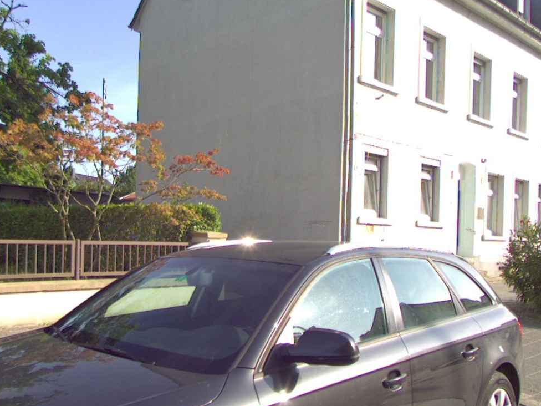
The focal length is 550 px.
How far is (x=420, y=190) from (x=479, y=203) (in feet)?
10.7

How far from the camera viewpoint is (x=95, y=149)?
904 centimetres

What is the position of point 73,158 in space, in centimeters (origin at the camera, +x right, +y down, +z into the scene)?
(-302, -66, 814)

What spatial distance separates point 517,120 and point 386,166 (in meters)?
8.52

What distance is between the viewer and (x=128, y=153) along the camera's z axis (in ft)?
28.2

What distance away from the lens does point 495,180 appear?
18.7 metres

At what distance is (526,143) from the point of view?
64.3 ft

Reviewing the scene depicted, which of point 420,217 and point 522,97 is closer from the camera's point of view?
point 420,217

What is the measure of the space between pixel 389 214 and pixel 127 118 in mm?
6963

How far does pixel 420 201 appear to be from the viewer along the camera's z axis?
1462cm

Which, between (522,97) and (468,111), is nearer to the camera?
(468,111)

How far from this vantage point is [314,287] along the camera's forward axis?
13.3ft

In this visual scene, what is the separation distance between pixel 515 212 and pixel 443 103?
18.2 ft

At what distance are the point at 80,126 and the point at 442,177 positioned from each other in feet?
34.1

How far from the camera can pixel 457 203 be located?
15998mm

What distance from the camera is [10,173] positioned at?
2773 centimetres

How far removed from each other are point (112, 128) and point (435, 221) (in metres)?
9.56

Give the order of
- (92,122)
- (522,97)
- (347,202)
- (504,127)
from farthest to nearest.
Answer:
1. (522,97)
2. (504,127)
3. (347,202)
4. (92,122)

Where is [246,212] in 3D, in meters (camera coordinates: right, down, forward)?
(-0.63, 0.23, 13.99)

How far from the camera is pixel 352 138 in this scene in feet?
40.2

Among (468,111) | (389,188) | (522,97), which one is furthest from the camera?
(522,97)

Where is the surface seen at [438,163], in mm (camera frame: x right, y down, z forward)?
(4363, -970, 15488)

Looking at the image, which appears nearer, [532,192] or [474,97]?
[474,97]
